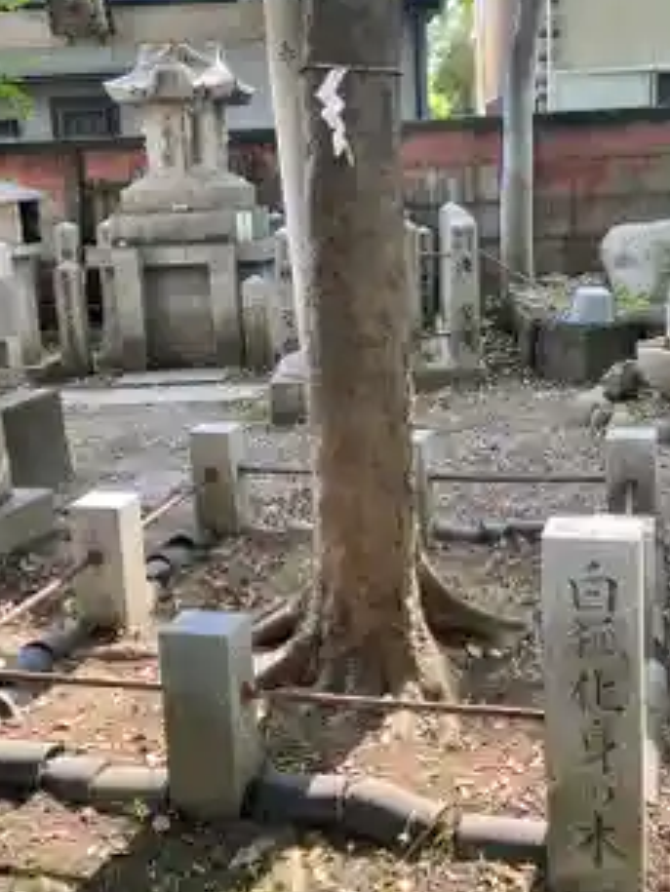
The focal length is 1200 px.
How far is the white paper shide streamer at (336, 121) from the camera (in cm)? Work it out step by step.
Edge pixels: (332, 67), (337, 159)
True size ≈ 29.0 cm
Size in the image = √((337 − 332)² + (159 − 67)²) = 92 px
Depth = focal length × true size ÷ size in the image = 1200 × 29.0 ÷ 92 = 378.3 cm
